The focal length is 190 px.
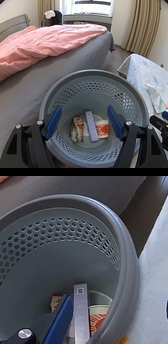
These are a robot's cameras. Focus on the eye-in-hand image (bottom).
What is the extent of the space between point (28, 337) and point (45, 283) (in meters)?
0.330

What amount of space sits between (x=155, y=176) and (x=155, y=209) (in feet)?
0.984

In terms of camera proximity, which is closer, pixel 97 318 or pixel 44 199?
pixel 44 199

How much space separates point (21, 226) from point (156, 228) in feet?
0.720

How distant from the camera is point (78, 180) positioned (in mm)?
390

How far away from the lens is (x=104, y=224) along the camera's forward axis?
0.227m

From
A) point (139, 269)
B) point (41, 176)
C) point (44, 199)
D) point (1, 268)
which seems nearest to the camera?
point (139, 269)

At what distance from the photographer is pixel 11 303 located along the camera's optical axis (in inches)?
13.19

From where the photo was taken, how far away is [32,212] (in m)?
0.291

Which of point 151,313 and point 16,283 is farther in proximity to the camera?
point 16,283

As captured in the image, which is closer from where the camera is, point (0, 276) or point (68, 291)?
point (0, 276)

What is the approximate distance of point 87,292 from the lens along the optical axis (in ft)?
1.340

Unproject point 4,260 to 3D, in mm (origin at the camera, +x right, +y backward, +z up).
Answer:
(-147, -318, -2)

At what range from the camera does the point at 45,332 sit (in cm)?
8.5

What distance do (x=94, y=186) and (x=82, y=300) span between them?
0.913 feet

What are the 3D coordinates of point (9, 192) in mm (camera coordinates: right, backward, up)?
(-152, -326, 128)

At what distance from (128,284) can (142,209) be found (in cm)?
83.3

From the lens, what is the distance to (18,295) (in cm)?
35.3

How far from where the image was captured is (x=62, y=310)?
0.103 meters

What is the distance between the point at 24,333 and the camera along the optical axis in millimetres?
80

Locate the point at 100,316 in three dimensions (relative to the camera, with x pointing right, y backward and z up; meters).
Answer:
(0.029, -0.345, -0.110)

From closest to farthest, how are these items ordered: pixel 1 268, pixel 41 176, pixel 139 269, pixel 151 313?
pixel 151 313 → pixel 139 269 → pixel 1 268 → pixel 41 176

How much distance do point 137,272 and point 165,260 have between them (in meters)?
0.037
